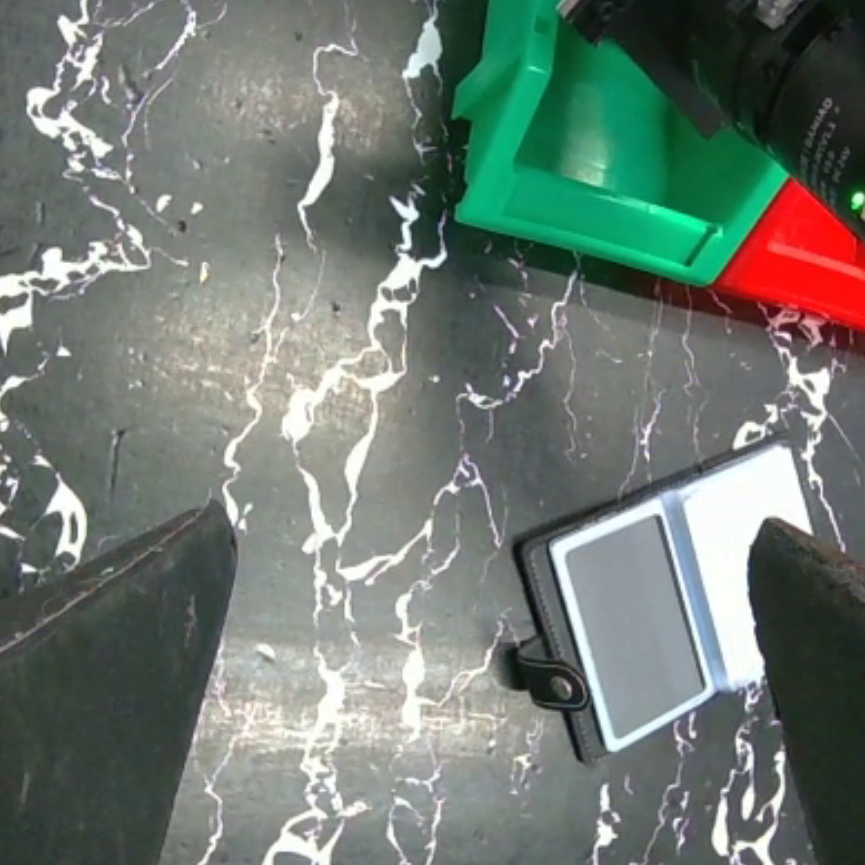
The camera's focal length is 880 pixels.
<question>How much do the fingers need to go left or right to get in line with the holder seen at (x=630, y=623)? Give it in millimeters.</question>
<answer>59 to the right</answer>
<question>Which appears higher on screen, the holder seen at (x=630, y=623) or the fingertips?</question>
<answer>the fingertips</answer>
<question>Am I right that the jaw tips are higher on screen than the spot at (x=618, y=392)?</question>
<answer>no</answer>
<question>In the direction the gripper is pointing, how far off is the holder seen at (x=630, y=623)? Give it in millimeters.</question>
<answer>97</answer>
